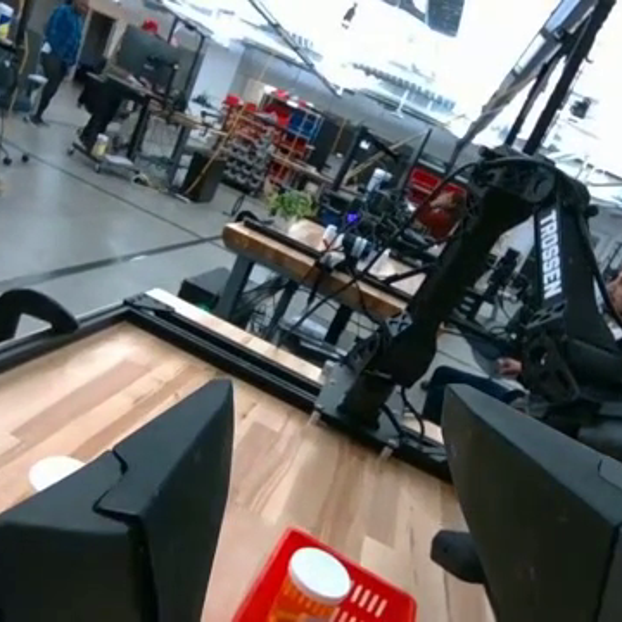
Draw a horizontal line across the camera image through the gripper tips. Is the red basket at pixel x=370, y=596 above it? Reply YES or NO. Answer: NO.
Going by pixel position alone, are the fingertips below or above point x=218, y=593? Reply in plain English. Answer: The fingertips appear above point x=218, y=593 in the photo.
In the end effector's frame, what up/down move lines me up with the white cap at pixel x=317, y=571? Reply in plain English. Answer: It's 250 mm down in the gripper's frame.
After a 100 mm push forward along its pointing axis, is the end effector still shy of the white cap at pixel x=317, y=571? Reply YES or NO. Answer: YES.
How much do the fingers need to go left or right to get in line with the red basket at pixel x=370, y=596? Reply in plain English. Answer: It's 47 mm right.
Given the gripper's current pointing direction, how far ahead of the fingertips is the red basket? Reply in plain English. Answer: Approximately 235 mm.
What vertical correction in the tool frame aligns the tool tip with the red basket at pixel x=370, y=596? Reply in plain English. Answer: It's 296 mm down in the gripper's frame.
